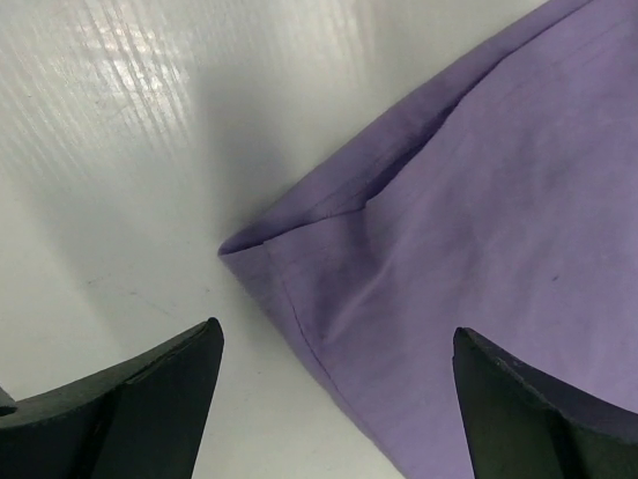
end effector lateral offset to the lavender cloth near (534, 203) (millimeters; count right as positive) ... +88
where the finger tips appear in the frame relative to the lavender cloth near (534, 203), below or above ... below
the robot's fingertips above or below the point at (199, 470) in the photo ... above
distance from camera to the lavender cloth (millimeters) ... 207
